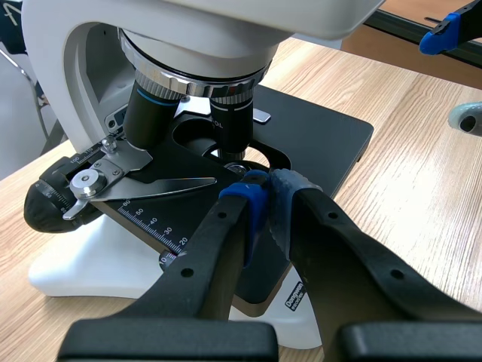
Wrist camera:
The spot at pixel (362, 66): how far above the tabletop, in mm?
0 millimeters
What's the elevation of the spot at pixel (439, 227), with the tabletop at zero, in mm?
0 millimeters
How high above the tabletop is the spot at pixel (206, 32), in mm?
264 millimeters
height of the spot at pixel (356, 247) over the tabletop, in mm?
235 millimeters
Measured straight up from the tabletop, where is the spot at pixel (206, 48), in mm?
259 millimeters
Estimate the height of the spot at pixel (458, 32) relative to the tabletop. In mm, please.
195 millimeters
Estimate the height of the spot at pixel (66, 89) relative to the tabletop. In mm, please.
214 millimeters
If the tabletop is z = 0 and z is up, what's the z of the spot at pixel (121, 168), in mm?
186 millimeters
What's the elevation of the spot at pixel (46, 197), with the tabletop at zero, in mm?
143 millimeters
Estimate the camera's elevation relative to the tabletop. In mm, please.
303 millimeters
